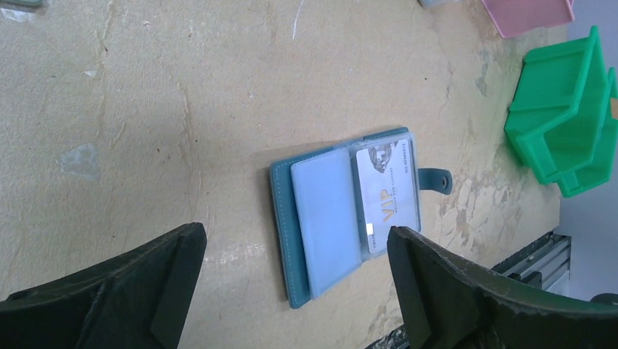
Checking: how far is point column 74, row 65 from my camera right now, in m? No need to be exact. 0.15 m.
Say the depth of point column 551, row 281. Use m. No need to be exact. 0.61 m.
Which of these is closer to the viewer: point column 171, row 123 or point column 339, row 35? Point column 171, row 123.
